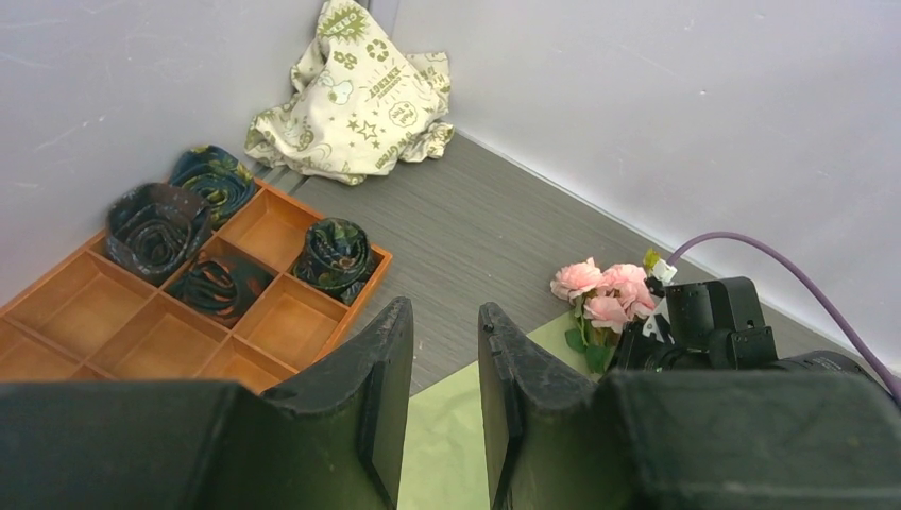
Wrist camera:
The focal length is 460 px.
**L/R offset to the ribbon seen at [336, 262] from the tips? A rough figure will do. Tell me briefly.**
Close to 12 cm left.

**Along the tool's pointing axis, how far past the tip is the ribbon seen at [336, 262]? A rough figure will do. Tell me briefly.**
About 22 cm along the axis.

